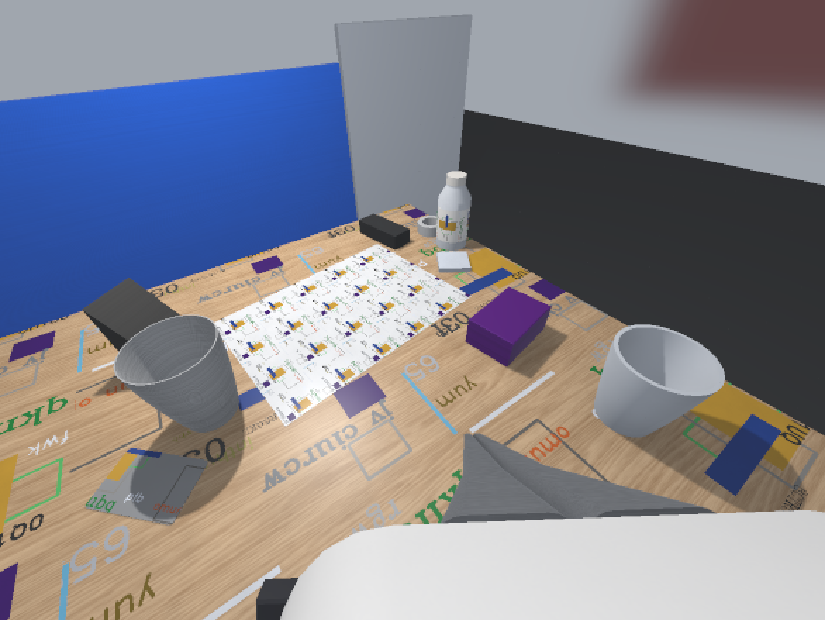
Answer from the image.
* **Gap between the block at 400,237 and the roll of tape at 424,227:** 3 centimetres
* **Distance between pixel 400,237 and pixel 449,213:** 9 centimetres
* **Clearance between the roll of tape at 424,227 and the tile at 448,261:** 6 centimetres
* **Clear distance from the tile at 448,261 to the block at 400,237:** 6 centimetres
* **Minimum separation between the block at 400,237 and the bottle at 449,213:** 5 centimetres
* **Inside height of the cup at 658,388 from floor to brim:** 8 centimetres
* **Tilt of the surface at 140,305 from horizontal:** 47 deg
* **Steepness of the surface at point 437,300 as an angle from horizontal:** 0 deg
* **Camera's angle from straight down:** 49 deg
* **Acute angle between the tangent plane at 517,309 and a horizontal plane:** 0 deg
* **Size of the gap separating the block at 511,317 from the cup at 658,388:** 8 centimetres
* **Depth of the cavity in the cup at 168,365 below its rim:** 9 centimetres
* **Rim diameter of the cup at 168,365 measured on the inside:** 8 centimetres
